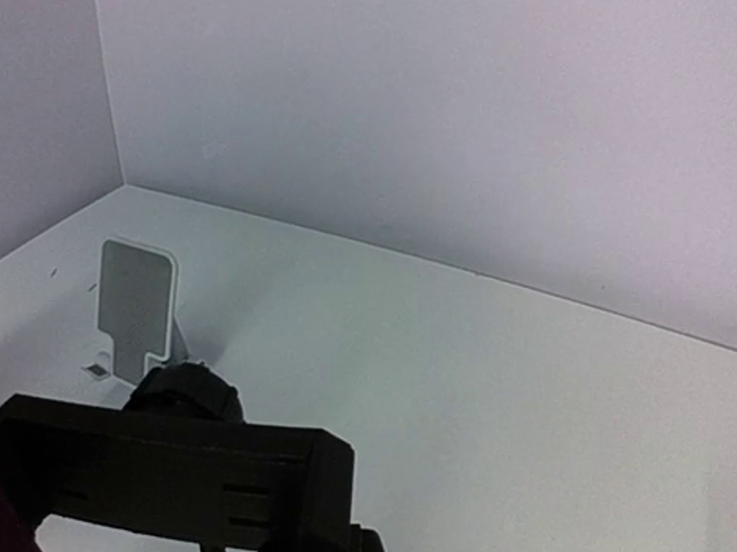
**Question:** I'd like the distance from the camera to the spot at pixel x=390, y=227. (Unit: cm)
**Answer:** 56.7 centimeters

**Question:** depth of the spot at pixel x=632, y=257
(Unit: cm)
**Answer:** 47.1 centimeters

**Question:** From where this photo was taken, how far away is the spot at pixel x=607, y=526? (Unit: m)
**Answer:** 0.290 meters

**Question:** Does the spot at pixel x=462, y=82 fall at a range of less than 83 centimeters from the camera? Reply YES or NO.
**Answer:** YES

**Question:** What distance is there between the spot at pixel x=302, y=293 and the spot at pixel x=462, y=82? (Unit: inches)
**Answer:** 9.4 inches

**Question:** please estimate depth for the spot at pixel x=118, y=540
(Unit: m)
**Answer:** 0.264 meters

